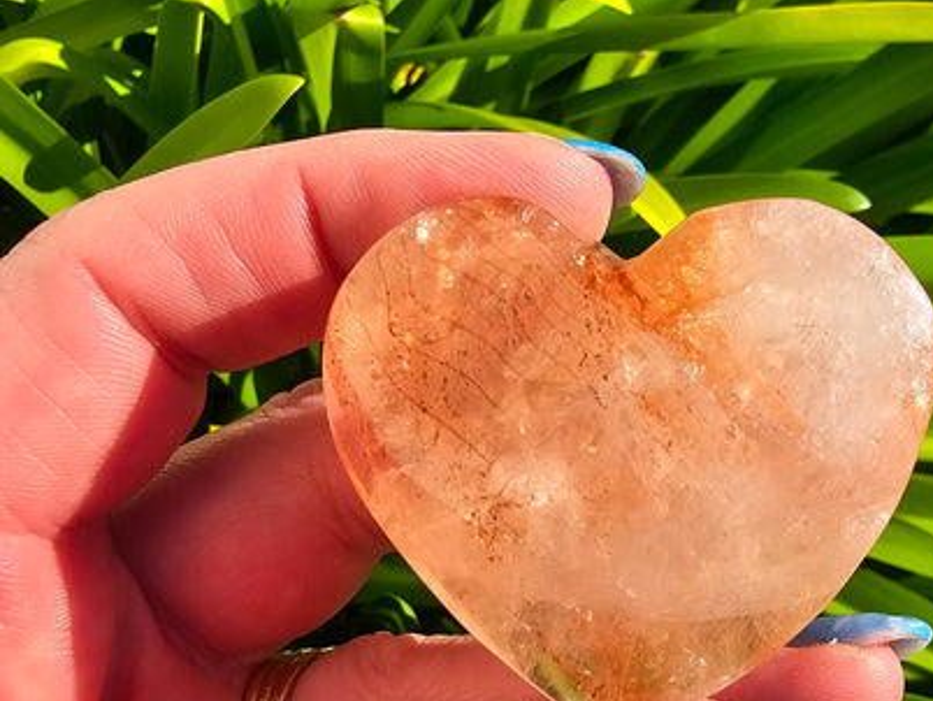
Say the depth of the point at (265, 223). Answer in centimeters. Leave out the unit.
17.9

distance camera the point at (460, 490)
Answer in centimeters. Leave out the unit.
16.0

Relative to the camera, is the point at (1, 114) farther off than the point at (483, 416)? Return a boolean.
True

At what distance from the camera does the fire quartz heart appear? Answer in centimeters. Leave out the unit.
16.0

